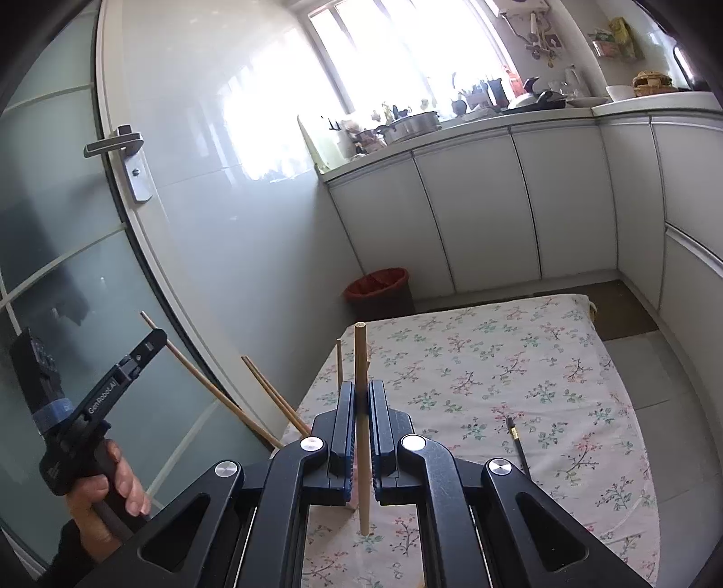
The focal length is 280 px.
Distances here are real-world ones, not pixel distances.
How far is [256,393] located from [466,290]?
3.203 feet

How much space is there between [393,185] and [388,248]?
0.282 meters

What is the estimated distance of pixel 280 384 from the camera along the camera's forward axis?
76.0 cm

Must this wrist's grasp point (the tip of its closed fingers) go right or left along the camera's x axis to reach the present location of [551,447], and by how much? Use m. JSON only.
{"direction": "right", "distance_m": 0.252}

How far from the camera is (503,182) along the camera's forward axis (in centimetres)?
86.9

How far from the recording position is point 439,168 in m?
0.930

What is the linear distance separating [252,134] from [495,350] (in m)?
0.968

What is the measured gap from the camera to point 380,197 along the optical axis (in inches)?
42.48

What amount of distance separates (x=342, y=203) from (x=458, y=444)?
1.072m

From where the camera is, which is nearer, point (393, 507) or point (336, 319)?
point (393, 507)

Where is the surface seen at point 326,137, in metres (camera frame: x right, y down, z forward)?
(-0.181, -0.887, 1.153)

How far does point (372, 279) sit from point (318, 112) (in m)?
0.931

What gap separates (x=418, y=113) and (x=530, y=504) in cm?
121.1

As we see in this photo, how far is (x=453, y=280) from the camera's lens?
1174 millimetres

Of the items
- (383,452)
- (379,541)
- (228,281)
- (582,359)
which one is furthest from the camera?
(228,281)

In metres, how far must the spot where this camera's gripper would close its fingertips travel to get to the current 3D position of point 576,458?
0.331

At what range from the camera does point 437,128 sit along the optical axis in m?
0.901

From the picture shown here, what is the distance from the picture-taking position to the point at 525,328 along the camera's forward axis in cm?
49.8

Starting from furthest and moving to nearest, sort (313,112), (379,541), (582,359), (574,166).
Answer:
(313,112) > (574,166) > (582,359) > (379,541)

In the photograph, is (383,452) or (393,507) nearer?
(383,452)

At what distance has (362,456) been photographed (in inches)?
4.71

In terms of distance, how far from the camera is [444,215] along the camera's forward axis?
3.379 ft

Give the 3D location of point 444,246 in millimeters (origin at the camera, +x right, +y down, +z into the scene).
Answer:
(341, -299, 1103)

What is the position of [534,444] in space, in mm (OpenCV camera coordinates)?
(234, 173, 300)

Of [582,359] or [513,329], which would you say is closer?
[582,359]

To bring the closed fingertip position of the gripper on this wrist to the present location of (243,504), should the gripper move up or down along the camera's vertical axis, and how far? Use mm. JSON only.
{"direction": "down", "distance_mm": 17}

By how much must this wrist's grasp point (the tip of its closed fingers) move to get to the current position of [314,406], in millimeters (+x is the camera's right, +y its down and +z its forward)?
(-100, 146, 420)
